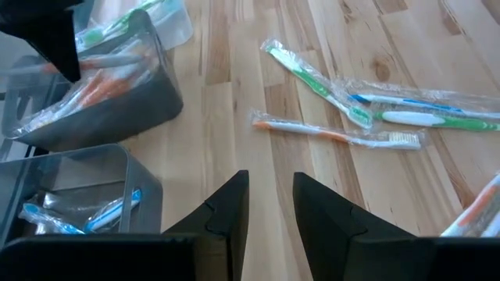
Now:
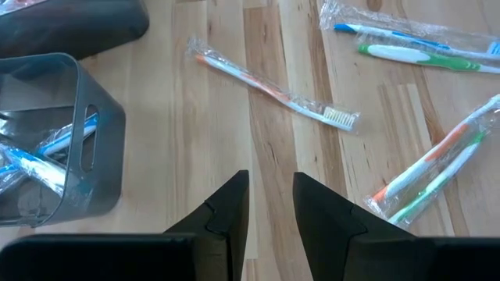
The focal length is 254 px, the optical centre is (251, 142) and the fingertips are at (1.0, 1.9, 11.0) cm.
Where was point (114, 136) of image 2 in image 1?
[153, 209]
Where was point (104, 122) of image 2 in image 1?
[145, 197]
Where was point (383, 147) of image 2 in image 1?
[411, 210]
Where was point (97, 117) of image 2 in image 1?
[139, 193]
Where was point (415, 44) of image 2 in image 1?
[427, 108]
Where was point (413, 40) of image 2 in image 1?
[425, 105]
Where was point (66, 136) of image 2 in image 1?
[111, 212]
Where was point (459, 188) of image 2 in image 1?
out of view
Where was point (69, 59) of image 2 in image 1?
[118, 148]
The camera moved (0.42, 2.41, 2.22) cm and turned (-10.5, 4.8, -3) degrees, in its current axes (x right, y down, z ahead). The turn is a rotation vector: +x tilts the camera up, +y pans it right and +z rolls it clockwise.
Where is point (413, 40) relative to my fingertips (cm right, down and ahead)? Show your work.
Match in image 1: (425, 105)
Lens distortion: small
Without the rotation = (425, 105) rotated by (10.5, -4.8, 3) degrees = (404, 68)
Shift in y = 68 - 40 = 28 px
Pixels from centre = 68 - 142 = -74 px
Depth = (focal length · move down - pixels from centre · move ahead) / shift = (254 · 2.41 - (-74) · 2.22) / 28 = (612.14 - (-164.28)) / 28 = 776.42 / 28 = 27.7 cm
Right of the camera ≈ 17.9 cm
Down from the camera ≈ -11.4 cm
Offset = (right, down, depth) - fingertips = (17.9, -11.4, 27.7) - (1.0, 1.9, 11.0) = (16.9, -13.3, 16.7) cm
Between the fingers? no
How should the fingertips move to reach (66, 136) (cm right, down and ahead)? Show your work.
Match in image 1: (111, 212)
Lens distortion: small
Without the rotation = (111, 212) rotated by (10.5, -4.8, 3) degrees = (84, 158)
Shift in y = 158 - 136 = 22 px
Pixels from centre = 158 - 142 = 16 px
Depth = (focal length · move down - pixels from centre · move ahead) / shift = (254 · 2.41 - 16 · 2.22) / 22 = (612.14 - 35.52) / 22 = 576.62 / 22 = 26.2 cm
Right of the camera ≈ -19.4 cm
Down from the camera ≈ -0.6 cm
Offset = (right, down, depth) - fingertips = (-19.4, -0.6, 26.2) - (1.0, 1.9, 11.0) = (-20.4, -2.5, 15.2) cm
Between the fingers? no
